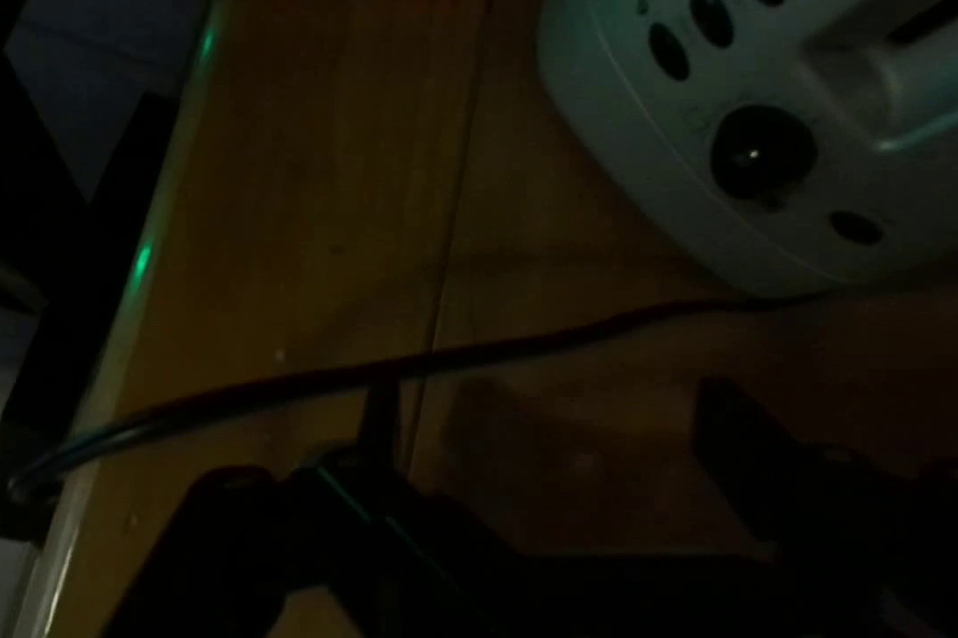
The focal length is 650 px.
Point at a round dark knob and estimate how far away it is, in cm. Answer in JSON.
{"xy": [765, 149], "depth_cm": 17.1}
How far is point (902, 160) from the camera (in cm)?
15.8
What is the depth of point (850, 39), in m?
0.151
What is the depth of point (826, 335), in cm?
24.5
